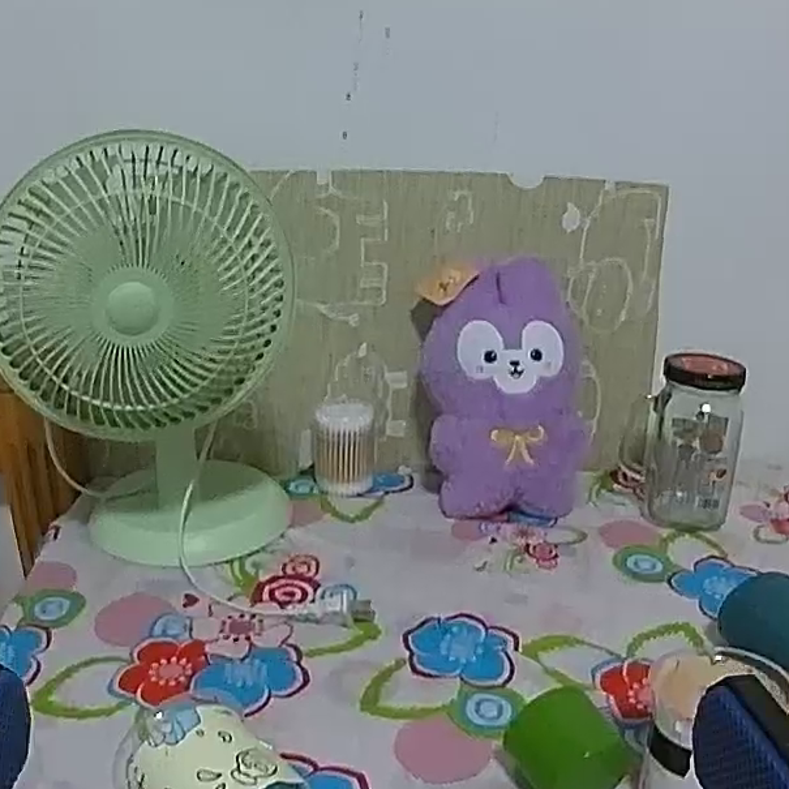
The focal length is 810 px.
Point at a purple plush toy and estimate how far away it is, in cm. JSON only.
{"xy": [505, 402], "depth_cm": 65.3}
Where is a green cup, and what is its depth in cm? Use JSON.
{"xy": [562, 751], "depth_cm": 35.5}
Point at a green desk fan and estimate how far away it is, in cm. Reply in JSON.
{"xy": [145, 342], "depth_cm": 50.3}
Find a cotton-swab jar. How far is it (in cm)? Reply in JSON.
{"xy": [346, 447], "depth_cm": 71.5}
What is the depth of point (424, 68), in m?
0.648
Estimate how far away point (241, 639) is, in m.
0.516
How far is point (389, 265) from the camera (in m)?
0.710
